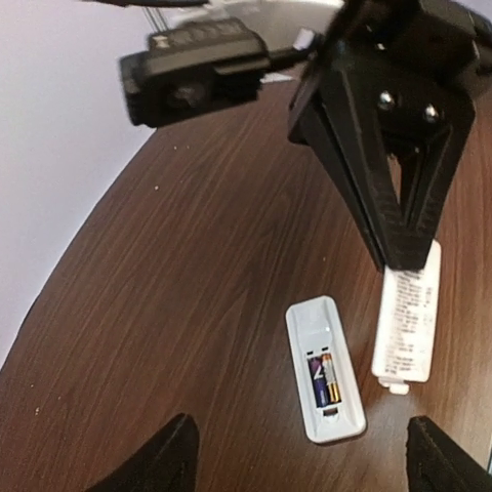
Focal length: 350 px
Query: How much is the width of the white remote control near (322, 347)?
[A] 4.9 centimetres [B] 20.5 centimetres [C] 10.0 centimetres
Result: [A] 4.9 centimetres
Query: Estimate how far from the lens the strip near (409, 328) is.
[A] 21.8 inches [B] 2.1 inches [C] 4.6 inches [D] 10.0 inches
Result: [C] 4.6 inches
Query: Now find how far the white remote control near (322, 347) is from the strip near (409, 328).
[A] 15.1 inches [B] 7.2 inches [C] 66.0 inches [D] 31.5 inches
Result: [B] 7.2 inches
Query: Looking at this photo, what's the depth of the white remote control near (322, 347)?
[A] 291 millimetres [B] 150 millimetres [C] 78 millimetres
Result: [A] 291 millimetres
